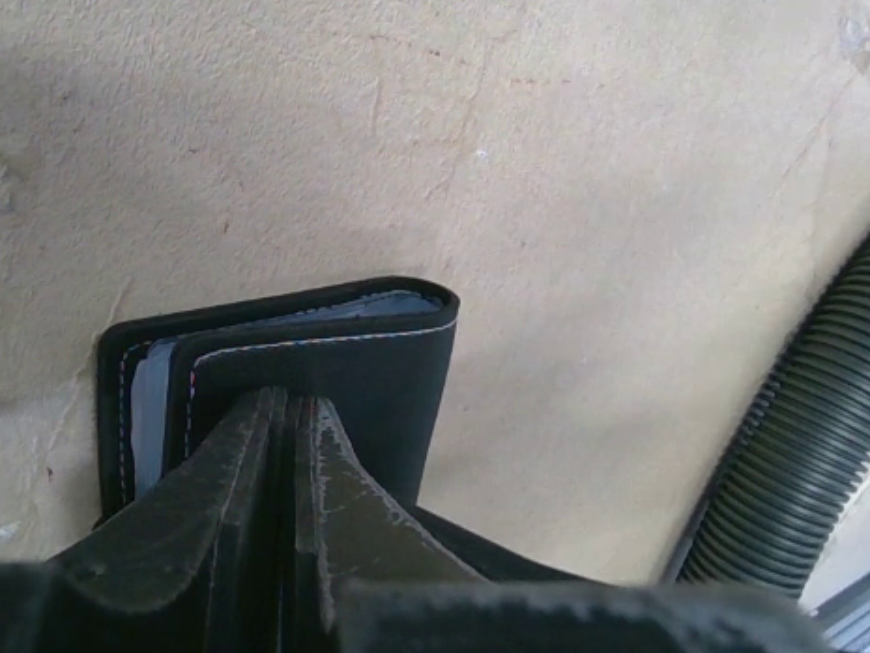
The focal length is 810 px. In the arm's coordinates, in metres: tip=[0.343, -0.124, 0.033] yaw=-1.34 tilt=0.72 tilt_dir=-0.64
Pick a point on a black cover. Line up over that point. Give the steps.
Black cover: at (367, 363)
Going straight down, the gripper lands at: (221, 351)
Offset right in the image ≈ 0.026 m
Offset up in the image ≈ -0.003 m
Image right, in the arm's axes = (cos(yaw), sin(yaw)) = (cos(-1.34), sin(-1.34)) = (0.229, -0.973)
Image up, in the arm's axes = (-sin(yaw), cos(yaw)) = (0.973, 0.229)
Move = offset right × image right + offset up × image up = 0.026 × (0.229, -0.973) + (-0.003) × (0.973, 0.229) = (0.003, -0.026) m
Target = tip + move = (0.343, -0.124) + (0.003, -0.026) = (0.346, -0.150) m
Length of the move = √(0.003² + (-0.026)²) = 0.026 m
Lined up before moving (within 0.02 m)? 0.026 ≥ 0.02, so no
